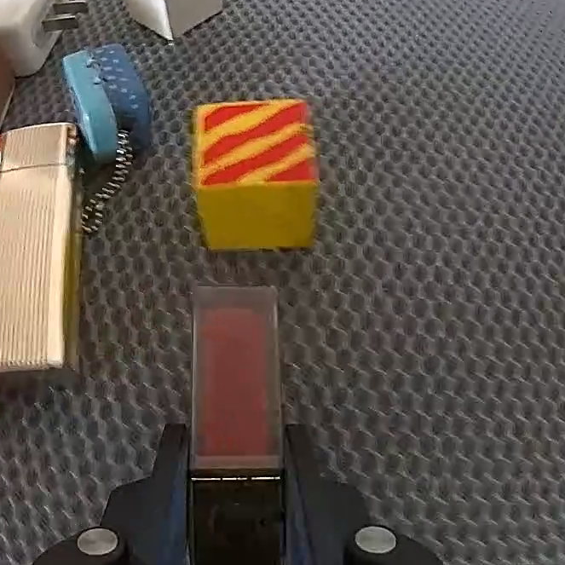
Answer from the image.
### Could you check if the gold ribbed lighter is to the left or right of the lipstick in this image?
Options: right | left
left

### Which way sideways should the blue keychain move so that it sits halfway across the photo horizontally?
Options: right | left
right

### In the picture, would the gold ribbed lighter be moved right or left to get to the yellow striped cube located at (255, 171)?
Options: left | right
right

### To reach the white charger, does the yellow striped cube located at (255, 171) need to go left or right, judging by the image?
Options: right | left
left

